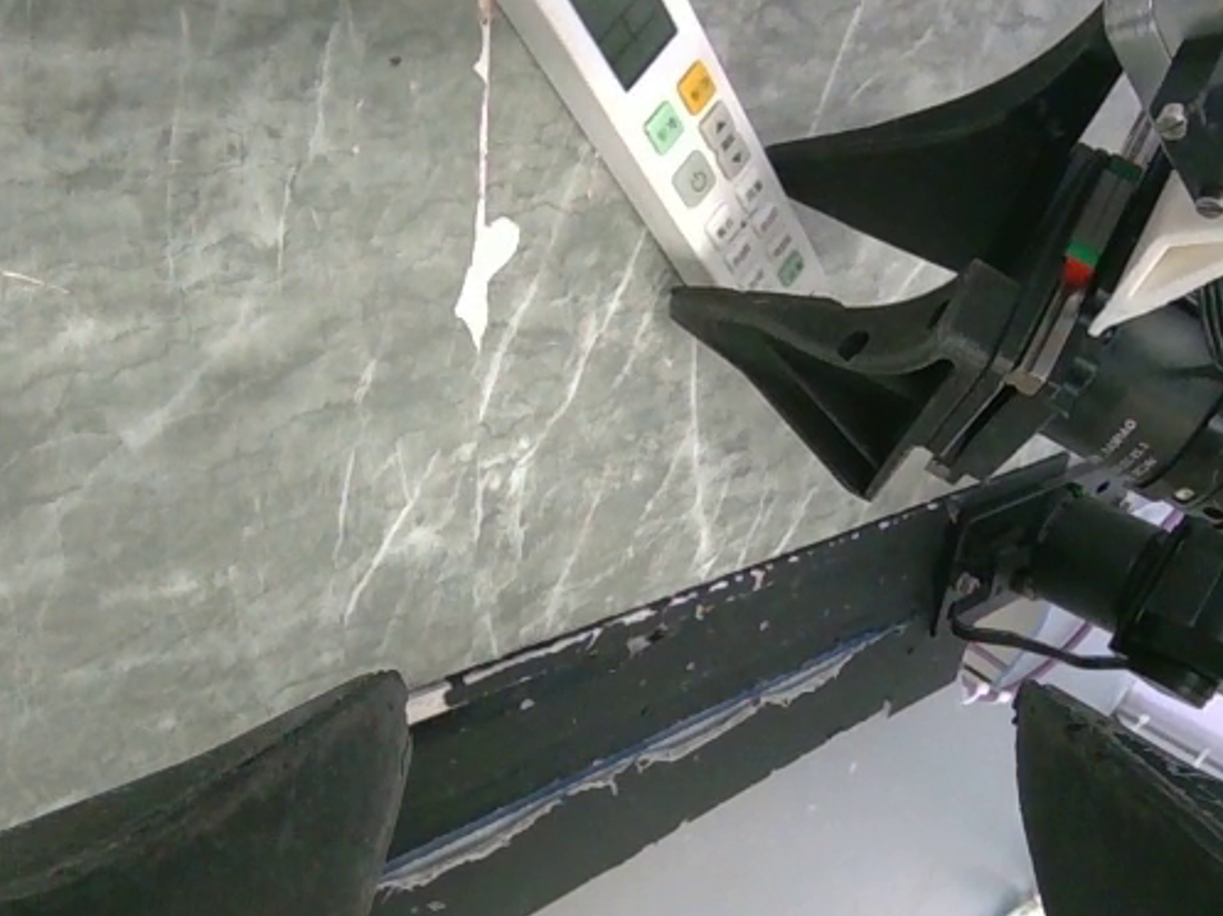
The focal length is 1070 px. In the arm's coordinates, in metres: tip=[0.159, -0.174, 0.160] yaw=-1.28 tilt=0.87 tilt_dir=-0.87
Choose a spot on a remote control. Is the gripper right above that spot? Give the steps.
Remote control: pixel (611, 33)
Where the gripper would land: (220, 394)
Error right in the image ≈ 0.100 m
Error up in the image ≈ 0.067 m
Image right, in the arm's axes = (cos(yaw), sin(yaw)) = (cos(-1.28), sin(-1.28)) = (0.287, -0.958)
Image up, in the arm's axes = (-sin(yaw), cos(yaw)) = (0.958, 0.287)
Move = error right × image right + error up × image up = 0.100 × (0.287, -0.958) + 0.067 × (0.958, 0.287) = (0.093, -0.077) m
New position = tip + move = (0.159, -0.174) + (0.093, -0.077) = (0.252, -0.251) m
Distance to move = √(0.093² + (-0.077)²) = 0.121 m
Lined up (within 0.02 m)? 0.121 ≥ 0.02, so no
